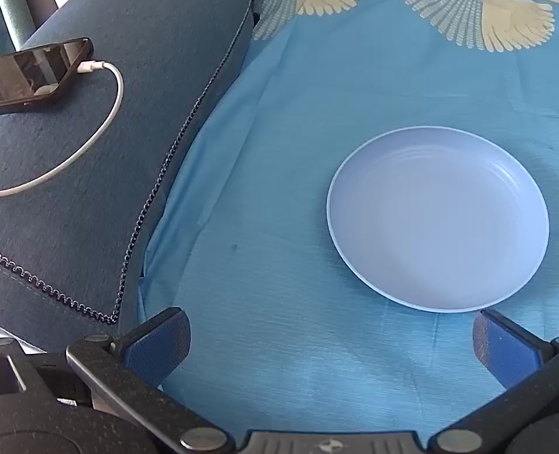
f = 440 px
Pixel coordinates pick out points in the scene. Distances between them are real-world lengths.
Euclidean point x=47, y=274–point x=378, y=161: 29.5 centimetres
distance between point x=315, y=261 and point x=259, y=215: 7.0 centimetres
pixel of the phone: x=15, y=78
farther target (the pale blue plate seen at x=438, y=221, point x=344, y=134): Point x=344, y=134
